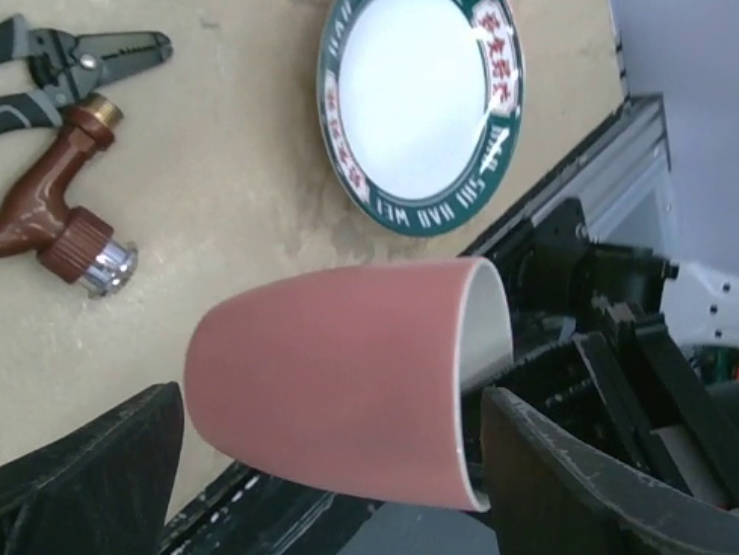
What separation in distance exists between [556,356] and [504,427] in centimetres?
11.7

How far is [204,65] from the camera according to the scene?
39.4 centimetres

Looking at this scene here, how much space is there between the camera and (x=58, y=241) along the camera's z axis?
0.323 m

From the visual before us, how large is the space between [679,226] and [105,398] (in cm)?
72.3

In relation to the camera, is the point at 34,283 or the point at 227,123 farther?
the point at 227,123

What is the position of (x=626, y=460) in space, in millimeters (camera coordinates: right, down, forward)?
(76, 54, 193)

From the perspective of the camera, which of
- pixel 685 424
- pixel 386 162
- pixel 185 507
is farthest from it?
pixel 386 162

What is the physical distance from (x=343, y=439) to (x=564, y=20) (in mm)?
556

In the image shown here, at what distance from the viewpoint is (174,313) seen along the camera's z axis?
40.6cm

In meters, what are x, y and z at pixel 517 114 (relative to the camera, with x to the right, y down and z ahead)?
(0.118, -0.130, 0.522)

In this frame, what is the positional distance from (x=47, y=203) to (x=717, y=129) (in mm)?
691

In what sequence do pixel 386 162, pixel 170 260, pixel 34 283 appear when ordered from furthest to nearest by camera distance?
pixel 386 162 → pixel 170 260 → pixel 34 283

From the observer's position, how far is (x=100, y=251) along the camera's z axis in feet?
1.094

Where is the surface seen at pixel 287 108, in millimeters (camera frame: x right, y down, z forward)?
(-55, -113, 438)

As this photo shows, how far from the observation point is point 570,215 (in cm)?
66.6

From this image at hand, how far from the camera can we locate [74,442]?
104 mm

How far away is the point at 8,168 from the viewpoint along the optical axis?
33.1cm

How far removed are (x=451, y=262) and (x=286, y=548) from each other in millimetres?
356

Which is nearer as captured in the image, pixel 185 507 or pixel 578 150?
pixel 185 507

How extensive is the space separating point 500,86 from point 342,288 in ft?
1.174

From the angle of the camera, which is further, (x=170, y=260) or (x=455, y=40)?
(x=455, y=40)

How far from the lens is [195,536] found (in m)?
0.438

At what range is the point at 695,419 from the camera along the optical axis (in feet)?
0.607
